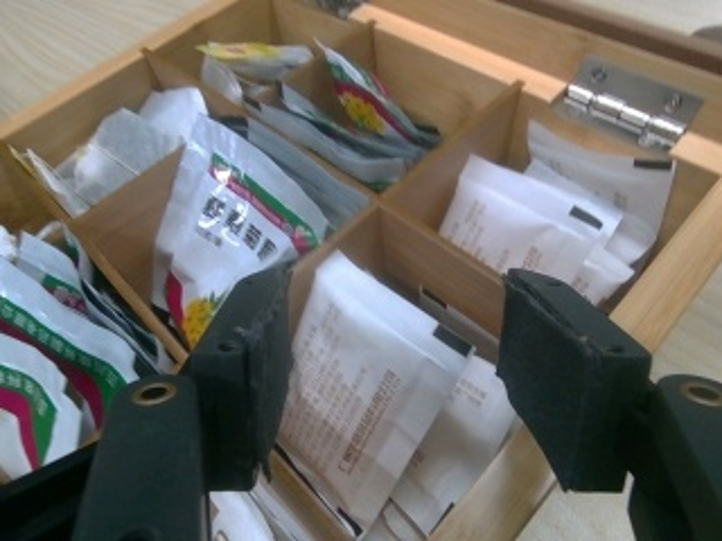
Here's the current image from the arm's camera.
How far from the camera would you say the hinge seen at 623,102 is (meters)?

That's 0.157 m.

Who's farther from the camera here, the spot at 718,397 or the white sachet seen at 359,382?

The white sachet seen at 359,382 is the farther one.

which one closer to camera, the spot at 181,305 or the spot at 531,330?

the spot at 531,330

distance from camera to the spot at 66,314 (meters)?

The spot at 66,314 sits about 0.133 m away.

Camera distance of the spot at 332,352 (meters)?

0.134 m from the camera.

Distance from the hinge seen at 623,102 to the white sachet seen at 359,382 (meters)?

I get 0.121 m.

